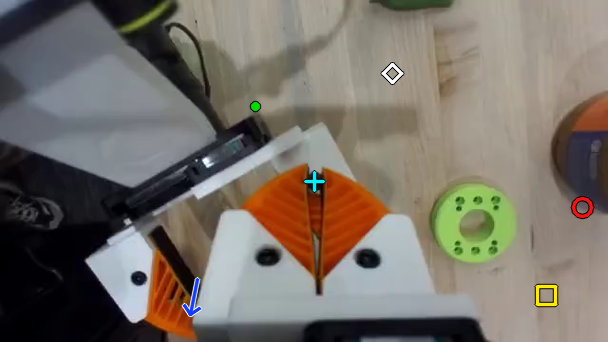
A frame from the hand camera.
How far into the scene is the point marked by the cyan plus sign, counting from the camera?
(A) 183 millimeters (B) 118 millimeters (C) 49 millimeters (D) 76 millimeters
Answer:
A
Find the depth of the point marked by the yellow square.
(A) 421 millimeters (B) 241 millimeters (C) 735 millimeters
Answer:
A
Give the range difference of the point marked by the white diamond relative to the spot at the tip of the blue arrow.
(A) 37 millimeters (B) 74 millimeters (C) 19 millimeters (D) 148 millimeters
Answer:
D
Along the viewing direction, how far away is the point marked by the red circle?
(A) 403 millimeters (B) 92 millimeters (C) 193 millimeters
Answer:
A
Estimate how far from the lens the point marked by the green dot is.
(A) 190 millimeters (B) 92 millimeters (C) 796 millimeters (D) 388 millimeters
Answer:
D
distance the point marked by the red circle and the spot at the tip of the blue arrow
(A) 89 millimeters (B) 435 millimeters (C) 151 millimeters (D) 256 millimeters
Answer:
B
